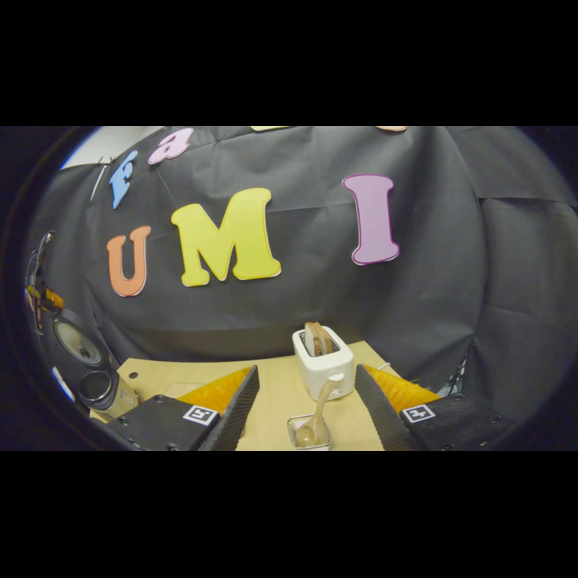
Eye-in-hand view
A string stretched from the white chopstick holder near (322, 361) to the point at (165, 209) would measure 755 mm.
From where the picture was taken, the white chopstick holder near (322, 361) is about 400 mm away.
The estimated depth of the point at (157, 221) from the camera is 572 mm.
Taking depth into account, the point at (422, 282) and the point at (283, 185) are 548 mm apart.
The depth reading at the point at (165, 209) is 557 mm.
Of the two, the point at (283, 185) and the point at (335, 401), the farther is the point at (283, 185).
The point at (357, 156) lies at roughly 463 mm from the camera.
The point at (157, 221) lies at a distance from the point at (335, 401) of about 881 mm.
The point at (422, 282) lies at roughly 524 mm from the camera.
